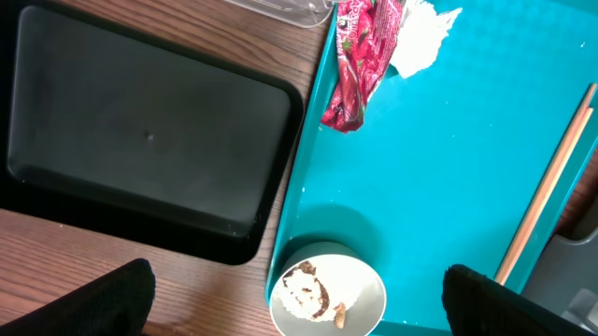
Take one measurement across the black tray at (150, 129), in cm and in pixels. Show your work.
Physical size ≈ 19.3 cm
Edge pixels: (108, 233), (157, 38)
Apparent size = sqrt((157 - 108)^2 + (233 - 38)^2) = 201 px
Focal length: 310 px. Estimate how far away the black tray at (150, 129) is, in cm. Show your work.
Distance from the camera = focal length * physical size / apparent size = 310 * 19.3 / 201 = 29.8 cm
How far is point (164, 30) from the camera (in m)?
0.272
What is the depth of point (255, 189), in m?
0.321
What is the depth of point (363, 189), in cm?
32.9
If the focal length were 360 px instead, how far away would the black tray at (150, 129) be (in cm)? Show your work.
Distance from the camera = focal length * physical size / apparent size = 360 * 19.3 / 201 = 34.6 cm
